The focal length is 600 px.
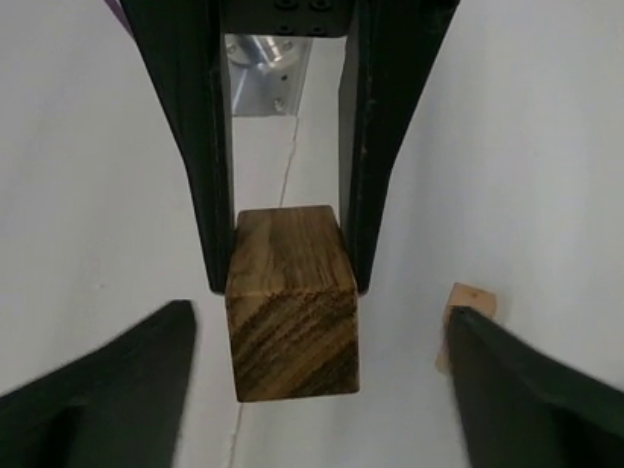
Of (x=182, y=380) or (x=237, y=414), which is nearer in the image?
(x=182, y=380)

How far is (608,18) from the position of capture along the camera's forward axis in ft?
1.619

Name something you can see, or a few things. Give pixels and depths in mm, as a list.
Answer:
- dark brick [293, 306]: 135 mm

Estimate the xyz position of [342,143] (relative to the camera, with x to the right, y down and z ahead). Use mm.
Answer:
(9, -25, 168)

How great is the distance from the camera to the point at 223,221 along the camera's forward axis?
5.90 inches

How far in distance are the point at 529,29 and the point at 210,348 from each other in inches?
15.01

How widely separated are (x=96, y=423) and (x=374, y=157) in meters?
0.085

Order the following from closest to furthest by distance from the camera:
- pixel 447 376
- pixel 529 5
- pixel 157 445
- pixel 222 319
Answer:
pixel 157 445 < pixel 447 376 < pixel 222 319 < pixel 529 5

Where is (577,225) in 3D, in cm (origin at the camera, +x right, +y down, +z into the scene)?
(19.6, -0.6, 43.4)

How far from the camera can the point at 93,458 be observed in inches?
3.43

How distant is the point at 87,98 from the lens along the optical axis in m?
0.634

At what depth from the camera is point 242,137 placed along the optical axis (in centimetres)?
55.2

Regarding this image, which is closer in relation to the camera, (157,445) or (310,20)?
(157,445)

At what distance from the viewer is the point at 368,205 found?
14.9 cm

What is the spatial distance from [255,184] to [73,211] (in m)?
0.187

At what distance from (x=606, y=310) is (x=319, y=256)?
1.070ft

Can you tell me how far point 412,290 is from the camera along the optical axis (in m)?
0.451

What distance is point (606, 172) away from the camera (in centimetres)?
44.2
